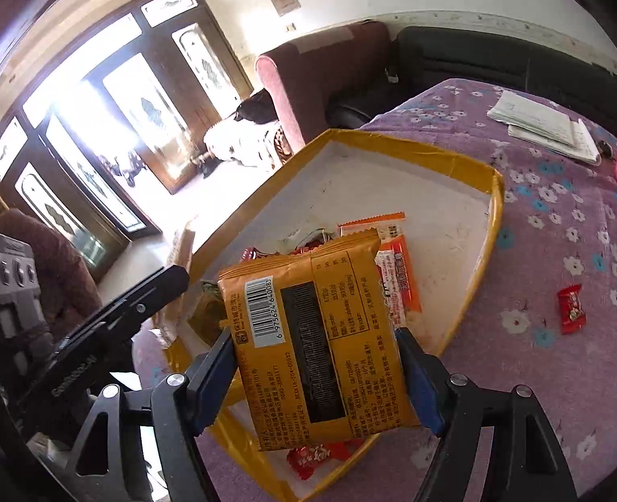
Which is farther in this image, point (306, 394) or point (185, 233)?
point (185, 233)

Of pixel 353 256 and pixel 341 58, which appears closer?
pixel 353 256

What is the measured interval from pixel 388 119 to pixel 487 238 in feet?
0.977

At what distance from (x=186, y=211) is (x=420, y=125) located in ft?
7.728

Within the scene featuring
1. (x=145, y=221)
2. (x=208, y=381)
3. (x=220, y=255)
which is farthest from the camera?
(x=145, y=221)

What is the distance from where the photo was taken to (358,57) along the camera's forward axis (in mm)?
1138

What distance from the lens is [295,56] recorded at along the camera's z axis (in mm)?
951

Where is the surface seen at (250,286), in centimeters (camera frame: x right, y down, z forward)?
(-2.5, 1.5, 10.5)

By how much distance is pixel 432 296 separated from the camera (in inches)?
7.01

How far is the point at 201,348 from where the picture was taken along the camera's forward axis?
21.6 centimetres

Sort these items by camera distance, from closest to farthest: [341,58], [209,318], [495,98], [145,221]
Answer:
[209,318] < [495,98] < [341,58] < [145,221]

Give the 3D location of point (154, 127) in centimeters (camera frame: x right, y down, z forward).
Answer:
(-176.5, -143.8, 219.2)

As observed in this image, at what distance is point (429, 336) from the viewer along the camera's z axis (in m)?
0.158

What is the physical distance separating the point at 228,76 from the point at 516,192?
3370 millimetres

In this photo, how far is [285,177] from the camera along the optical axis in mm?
293

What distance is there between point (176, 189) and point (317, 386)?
3.205m

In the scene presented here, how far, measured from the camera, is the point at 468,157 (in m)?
0.202

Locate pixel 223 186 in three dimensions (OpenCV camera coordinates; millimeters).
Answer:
(-793, -601, 2167)

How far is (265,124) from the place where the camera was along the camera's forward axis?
1.669m

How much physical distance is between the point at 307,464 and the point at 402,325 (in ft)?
0.388

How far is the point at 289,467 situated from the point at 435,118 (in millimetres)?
489

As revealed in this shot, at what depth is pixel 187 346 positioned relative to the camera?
221mm
